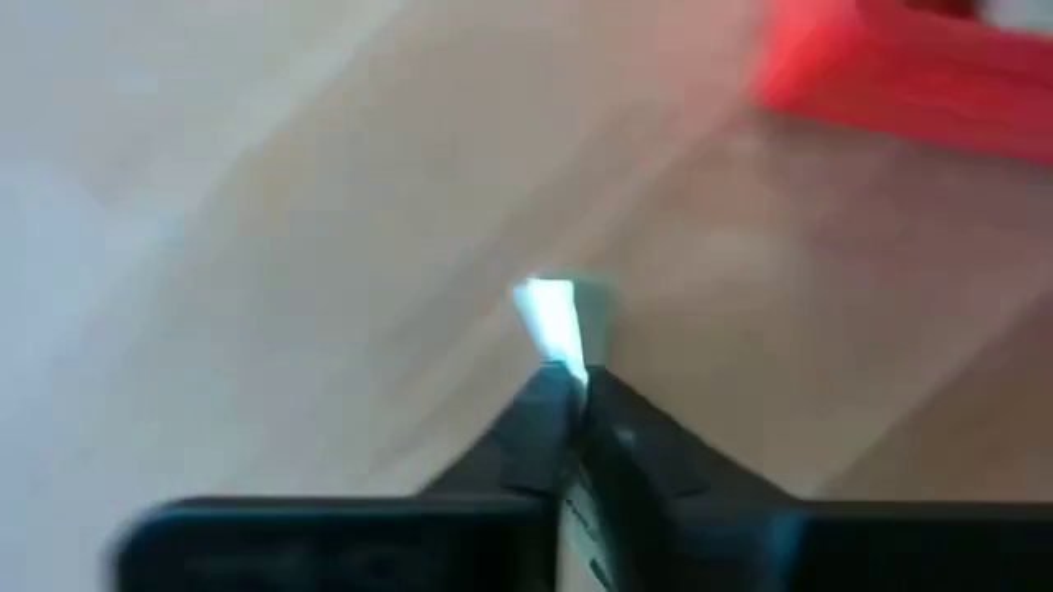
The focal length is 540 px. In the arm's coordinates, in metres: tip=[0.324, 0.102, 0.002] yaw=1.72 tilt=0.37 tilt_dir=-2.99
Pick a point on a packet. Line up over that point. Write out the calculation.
Packet: at (561, 357)
Going straight down, the gripper lands at: (578, 392)
Gap right in the picture ≈ -0.004 m
Gap up in the picture ≈ 0.008 m
Picture right, in the arm's axes = (cos(yaw), sin(yaw)) = (cos(1.72), sin(1.72)) = (-0.149, 0.989)
Picture up, in the arm's axes = (-sin(yaw), cos(yaw)) = (-0.989, -0.149)
Move = gap right × picture right + gap up × picture up = -0.004 × (-0.149, 0.989) + 0.008 × (-0.989, -0.149) = (-0.007, -0.005) m
Goal = tip + move = (0.324, 0.102) + (-0.007, -0.005) = (0.317, 0.097) m
Distance to move = √((-0.007)² + (-0.005)²) = 0.009 m
Already lined up (within 0.02 m)? 0.009 < 0.02, so yes
